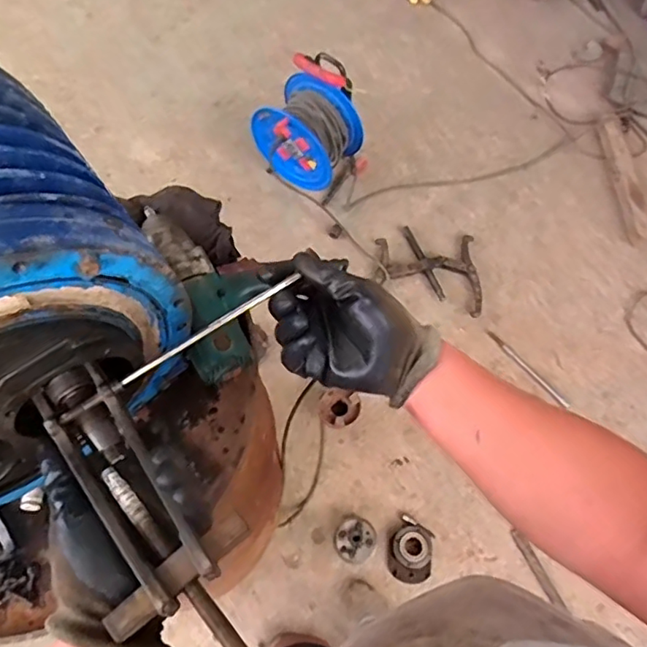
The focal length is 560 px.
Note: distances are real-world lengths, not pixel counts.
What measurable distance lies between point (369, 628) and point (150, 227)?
1.792ft

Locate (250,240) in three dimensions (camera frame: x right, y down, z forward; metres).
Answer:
(-0.250, -0.283, 1.926)

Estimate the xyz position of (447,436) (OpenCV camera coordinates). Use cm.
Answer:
(10.6, 9.6, 48.3)

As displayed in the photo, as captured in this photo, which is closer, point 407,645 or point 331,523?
point 407,645

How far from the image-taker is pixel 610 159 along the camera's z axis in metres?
2.240

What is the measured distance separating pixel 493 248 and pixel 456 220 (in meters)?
0.177

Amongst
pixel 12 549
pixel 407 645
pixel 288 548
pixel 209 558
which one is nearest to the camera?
pixel 209 558

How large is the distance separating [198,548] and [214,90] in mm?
2223

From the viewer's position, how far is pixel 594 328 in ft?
6.030

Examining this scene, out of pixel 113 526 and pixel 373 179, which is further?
pixel 373 179

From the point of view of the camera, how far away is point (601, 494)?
1.382ft

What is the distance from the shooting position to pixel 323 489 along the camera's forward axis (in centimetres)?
154.7

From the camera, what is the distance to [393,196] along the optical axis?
2.077m

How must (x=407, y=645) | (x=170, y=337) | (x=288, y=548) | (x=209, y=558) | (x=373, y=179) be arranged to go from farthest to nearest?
(x=373, y=179) → (x=288, y=548) → (x=170, y=337) → (x=407, y=645) → (x=209, y=558)

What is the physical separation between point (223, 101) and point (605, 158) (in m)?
1.547

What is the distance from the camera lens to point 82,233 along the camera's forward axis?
394 mm

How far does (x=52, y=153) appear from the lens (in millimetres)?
472

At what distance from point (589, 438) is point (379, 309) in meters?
0.196

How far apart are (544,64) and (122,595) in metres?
2.735

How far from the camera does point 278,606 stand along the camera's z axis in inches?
55.76

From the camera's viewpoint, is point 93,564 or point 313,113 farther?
point 313,113

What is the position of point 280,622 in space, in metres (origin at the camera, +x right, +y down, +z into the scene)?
(-0.108, 0.744, 1.404)

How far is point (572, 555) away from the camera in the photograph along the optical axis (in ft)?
1.425
